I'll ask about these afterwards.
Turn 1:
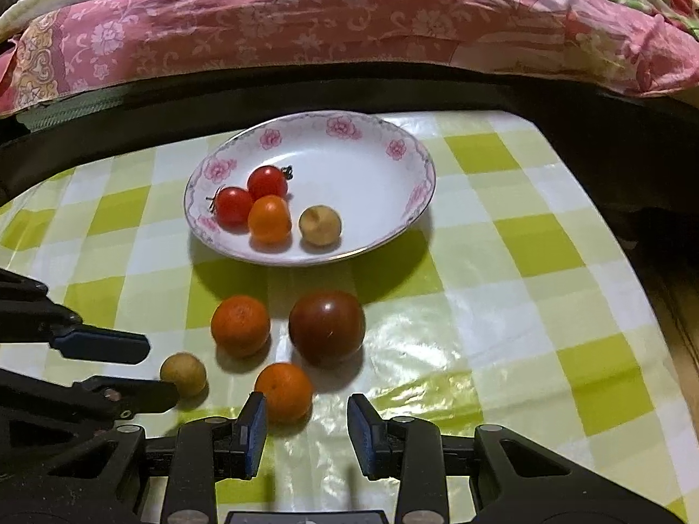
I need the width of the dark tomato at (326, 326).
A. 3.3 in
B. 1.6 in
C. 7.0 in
B
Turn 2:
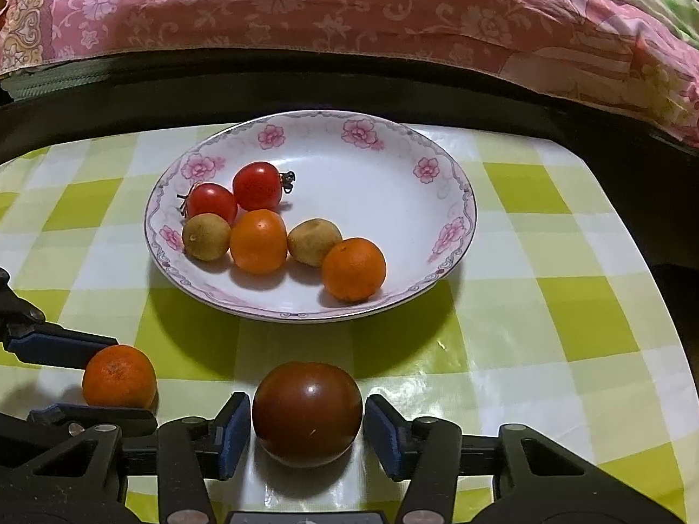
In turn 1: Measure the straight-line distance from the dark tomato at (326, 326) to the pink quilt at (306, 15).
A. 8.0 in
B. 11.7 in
B
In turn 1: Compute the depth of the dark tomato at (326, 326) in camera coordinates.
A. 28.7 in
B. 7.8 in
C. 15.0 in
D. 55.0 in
B
